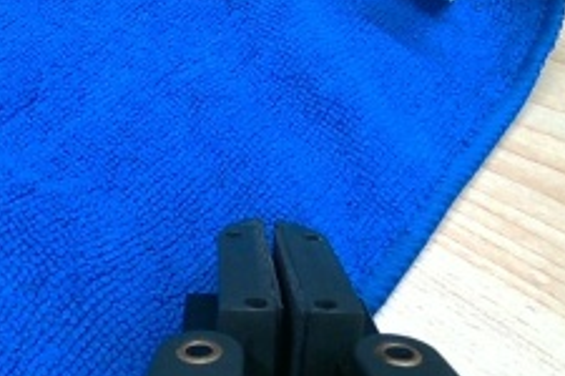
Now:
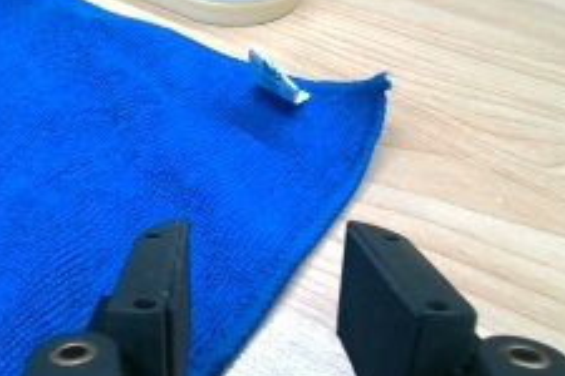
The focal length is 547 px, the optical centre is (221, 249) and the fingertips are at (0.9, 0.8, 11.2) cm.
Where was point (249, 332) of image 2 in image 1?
[402, 273]
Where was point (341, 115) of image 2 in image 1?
[500, 19]
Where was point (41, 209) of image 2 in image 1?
[151, 117]
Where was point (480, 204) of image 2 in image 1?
out of view
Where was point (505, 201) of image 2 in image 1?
out of view
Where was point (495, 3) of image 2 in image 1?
out of view
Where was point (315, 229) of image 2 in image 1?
[472, 156]
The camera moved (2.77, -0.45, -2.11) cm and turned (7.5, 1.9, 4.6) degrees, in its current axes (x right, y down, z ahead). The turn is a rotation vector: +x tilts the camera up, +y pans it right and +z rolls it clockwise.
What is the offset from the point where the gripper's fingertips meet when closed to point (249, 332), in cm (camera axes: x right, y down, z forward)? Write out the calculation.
Same point in image 1: (402, 273)
Lens distortion: small
Without the rotation = (402, 273) rotated by (-7.5, -1.9, -4.6) degrees = (388, 331)
Shift in x = 388 - 249 = 139 px
Pixels from centre = 388 - 221 = 167 px
Depth = (focal length · move right - pixels from centre · move ahead) / shift = (547 · 2.77 - 167 · (-2.11)) / 139 = (1515.19 - (-352.37)) / 139 = 1867.56 / 139 = 13.4 cm
Right of the camera = (x - centre x) · depth / focal length = (249 - 221) · 13.4 / 547 = 0.7 cm
Down from the camera = (y - centre y) · depth / focal length = (332 - 249) · 13.4 / 547 = 2.0 cm
Offset = (right, down, depth) - fingertips = (0.7, 2.0, 13.4) - (0.9, 0.8, 11.2) = (-0.2, 1.2, 2.2) cm
Is that point where the fingertips would close? no
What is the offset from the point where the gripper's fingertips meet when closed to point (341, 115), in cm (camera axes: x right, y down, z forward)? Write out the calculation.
Same point in image 1: (500, 19)
Lens distortion: small
Without the rotation = (500, 19) rotated by (-7.5, -1.9, -4.6) degrees = (450, 83)
Shift in x = 450 - 341 = 109 px
Pixels from centre = 450 - 221 = 229 px
Depth = (focal length · move right - pixels from centre · move ahead) / shift = (547 · 2.77 - 229 · (-2.11)) / 109 = (1515.19 - (-483.19)) / 109 = 1998.38 / 109 = 18.3 cm
Right of the camera = (x - centre x) · depth / focal length = (341 - 221) · 18.3 / 547 = 4.0 cm
Down from the camera = (y - centre y) · depth / focal length = (115 - 249) · 18.3 / 547 = -4.5 cm
Offset = (right, down, depth) - fingertips = (4.0, -4.5, 18.3) - (0.9, 0.8, 11.2) = (3.1, -5.3, 7.1) cm
Is that point where the fingertips would close? no
